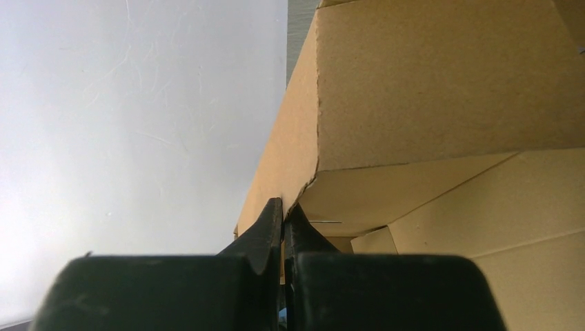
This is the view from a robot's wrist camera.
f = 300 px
Give the depth of the surface at (x=491, y=87) relative to the camera.
a: 5.3 cm
b: 12.1 cm
c: 18.4 cm
d: 8.0 cm
Answer:
d
Which is farther from the spot the photo was taken from, the surface at (x=522, y=132) or the surface at (x=203, y=61)?
a: the surface at (x=203, y=61)
b: the surface at (x=522, y=132)
Answer:
a
Measure the straight-line distance from the surface at (x=491, y=87) to the surface at (x=563, y=289).
a: 19.5 cm
b: 13.1 cm
Answer:
a
How much is the distance from the surface at (x=203, y=61) to the surface at (x=509, y=171)?
a: 106.5 cm
b: 60.1 cm
Answer:
b
Camera-wise, the surface at (x=509, y=171) or the surface at (x=125, y=108), which is closer?
a: the surface at (x=509, y=171)
b: the surface at (x=125, y=108)
Answer:
a
I need to know if the surface at (x=470, y=60) is closer than 20 cm to the camera.
a: Yes
b: No
Answer:
a
Camera-to-surface at (x=563, y=289) range?
a: 28.6 cm
b: 42.6 cm
c: 19.2 cm
Answer:
c
Please determine how far apart the surface at (x=470, y=60) and the surface at (x=522, y=132) are.
a: 2.4 cm
b: 1.3 cm
Answer:
a
